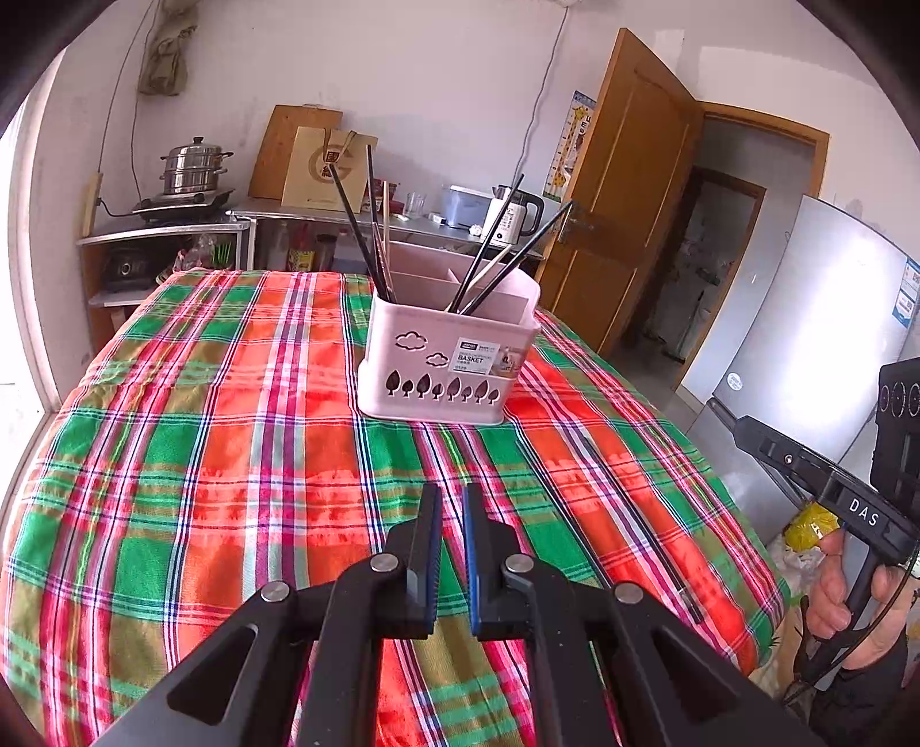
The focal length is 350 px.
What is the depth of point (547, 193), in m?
1.606
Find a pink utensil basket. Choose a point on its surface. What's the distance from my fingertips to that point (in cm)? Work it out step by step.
Where the fingertips would meet: at (455, 494), depth ≈ 13.1 cm
Pink utensil basket: at (432, 364), depth ≈ 30.2 cm
Ahead = object depth - fingertip depth = 30.2 - 13.1 = 17.1 cm
Right of the fingertips ≈ -2.0 cm
Down from the fingertips ≈ -6.7 cm
Distance = sqrt(ahead^2 + right^2 + down^2) = sqrt(17.1^2 + (-2.0)^2 + (-6.7)^2) = 18.5 cm
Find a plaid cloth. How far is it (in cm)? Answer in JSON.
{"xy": [212, 460], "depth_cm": 21.8}
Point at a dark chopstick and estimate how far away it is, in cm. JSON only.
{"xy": [365, 253], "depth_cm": 26.0}
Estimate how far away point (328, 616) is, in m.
0.059
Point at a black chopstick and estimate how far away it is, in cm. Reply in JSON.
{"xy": [471, 273], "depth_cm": 29.3}
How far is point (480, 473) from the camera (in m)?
0.294
